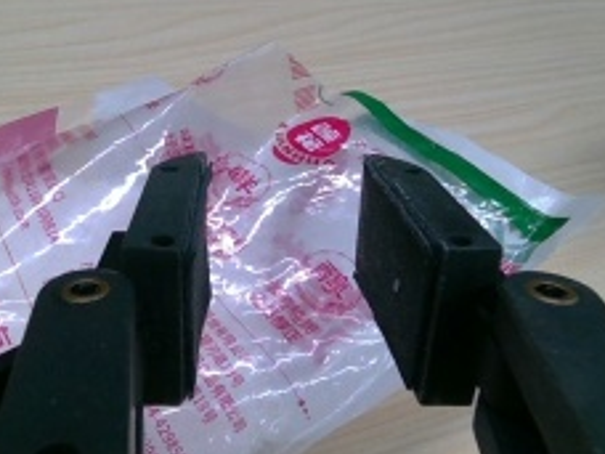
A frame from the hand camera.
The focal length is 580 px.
Check whether the distance from the camera to the plastic bag at (80, 245) is below 2.8 inches. Format: JSON
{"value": false}
How far is point (54, 9) from where the picture was taken? Answer in inches. Format: JSON
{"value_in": 11.1}
How far is point (327, 171) from where the picture was taken? Answer in inches. Format: JSON
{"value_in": 7.4}
What's the distance from my viewpoint to point (394, 102)? Answer in inches. Format: JSON
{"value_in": 11.3}
Which has the larger depth value, point (425, 139) or point (301, 211)? Format: JSON
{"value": "point (425, 139)"}
